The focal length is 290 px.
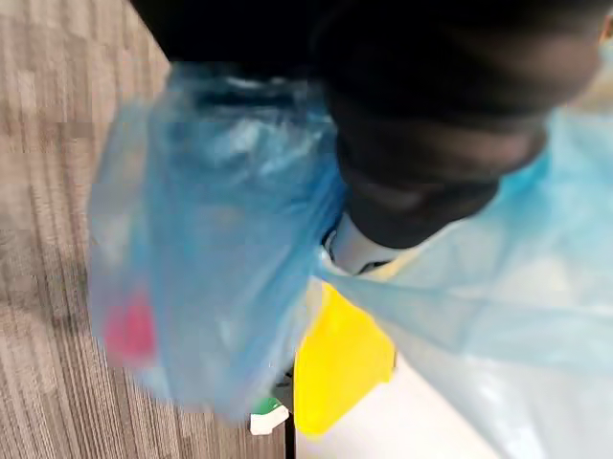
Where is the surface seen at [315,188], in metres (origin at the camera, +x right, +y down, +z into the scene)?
(0.000, -0.016, 0.099)

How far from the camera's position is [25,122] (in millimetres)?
417

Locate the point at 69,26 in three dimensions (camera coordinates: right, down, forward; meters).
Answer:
(-0.386, -0.327, 0.441)

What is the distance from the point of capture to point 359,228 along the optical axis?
0.080 metres

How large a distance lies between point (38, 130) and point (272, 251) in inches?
21.32

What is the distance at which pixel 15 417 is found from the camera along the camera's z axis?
1.482ft

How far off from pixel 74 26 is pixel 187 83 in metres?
0.570

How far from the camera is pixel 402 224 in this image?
0.068 m

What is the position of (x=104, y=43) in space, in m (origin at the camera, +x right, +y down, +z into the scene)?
(-0.357, -0.324, 0.482)

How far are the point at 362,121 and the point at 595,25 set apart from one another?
0.109 ft

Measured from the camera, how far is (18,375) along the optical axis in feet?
1.476

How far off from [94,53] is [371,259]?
0.625 meters

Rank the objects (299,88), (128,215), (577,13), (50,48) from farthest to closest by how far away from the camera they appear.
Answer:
(50,48) > (128,215) > (299,88) > (577,13)

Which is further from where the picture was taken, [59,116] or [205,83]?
[59,116]

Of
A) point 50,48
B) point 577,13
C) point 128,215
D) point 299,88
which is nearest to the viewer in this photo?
point 577,13

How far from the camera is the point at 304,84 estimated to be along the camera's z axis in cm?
8.1

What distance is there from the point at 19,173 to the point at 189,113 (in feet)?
1.706

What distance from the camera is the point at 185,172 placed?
10.5cm

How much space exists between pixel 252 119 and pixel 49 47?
56.7 centimetres

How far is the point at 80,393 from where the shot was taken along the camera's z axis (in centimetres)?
52.6

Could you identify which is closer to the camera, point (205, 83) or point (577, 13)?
point (577, 13)

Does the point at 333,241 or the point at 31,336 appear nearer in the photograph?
the point at 333,241

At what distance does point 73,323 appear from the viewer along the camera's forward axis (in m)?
0.503
